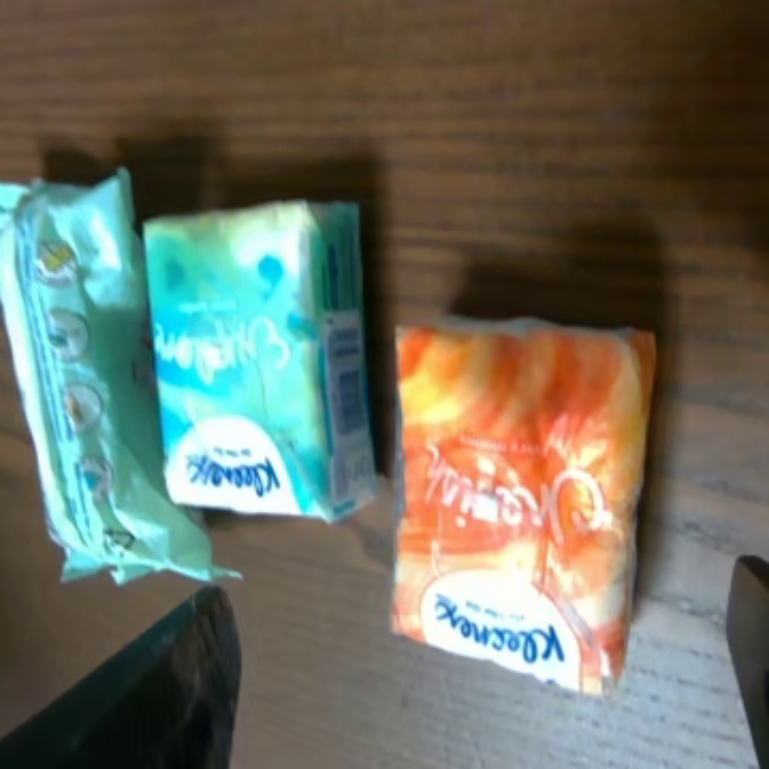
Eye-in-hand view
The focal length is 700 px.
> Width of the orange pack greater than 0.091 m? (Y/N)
N.
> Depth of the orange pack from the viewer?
0.134 m.
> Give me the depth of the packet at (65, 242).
0.167 m.
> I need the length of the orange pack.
0.070 m.
